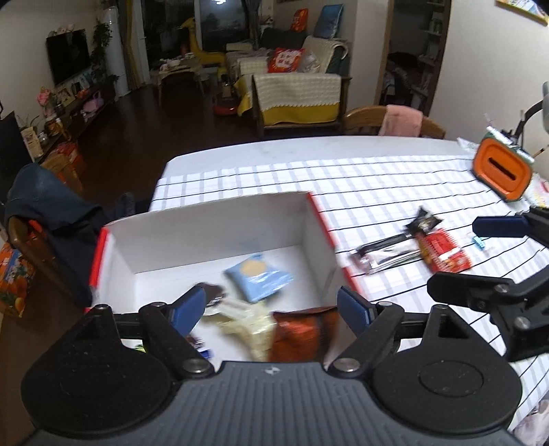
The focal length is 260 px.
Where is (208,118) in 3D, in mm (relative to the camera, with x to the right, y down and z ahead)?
(-673, -1173, 2503)

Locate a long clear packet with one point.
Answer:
(384, 255)

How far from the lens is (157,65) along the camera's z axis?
2822mm

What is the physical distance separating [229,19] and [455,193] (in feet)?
15.91

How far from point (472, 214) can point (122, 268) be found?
717 millimetres

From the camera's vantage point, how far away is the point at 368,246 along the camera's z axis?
38.9 centimetres

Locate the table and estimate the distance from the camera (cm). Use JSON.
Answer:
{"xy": [377, 178], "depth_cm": 54.9}

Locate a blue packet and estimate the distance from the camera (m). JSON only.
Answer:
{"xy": [259, 276], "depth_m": 0.336}

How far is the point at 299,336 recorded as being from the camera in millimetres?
229

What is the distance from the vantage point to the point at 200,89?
3.02 metres

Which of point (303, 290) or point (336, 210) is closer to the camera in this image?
point (303, 290)

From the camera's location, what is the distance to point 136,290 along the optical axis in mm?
346

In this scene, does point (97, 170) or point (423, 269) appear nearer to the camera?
point (423, 269)

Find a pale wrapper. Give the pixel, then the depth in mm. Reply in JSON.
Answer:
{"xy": [248, 327], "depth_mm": 275}

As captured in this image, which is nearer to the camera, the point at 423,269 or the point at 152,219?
the point at 152,219

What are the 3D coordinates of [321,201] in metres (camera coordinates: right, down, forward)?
(0.095, -0.052, 0.488)

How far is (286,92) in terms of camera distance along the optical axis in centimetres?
184.6

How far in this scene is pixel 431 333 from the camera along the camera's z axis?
0.07 meters

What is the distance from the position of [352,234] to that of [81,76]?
4244mm

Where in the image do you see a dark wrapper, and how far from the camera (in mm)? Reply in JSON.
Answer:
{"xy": [423, 222], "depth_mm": 416}

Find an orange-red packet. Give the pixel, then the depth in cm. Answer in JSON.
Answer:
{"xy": [302, 334], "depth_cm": 22.9}

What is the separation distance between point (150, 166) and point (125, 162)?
337 millimetres

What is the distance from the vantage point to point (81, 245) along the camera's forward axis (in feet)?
2.11
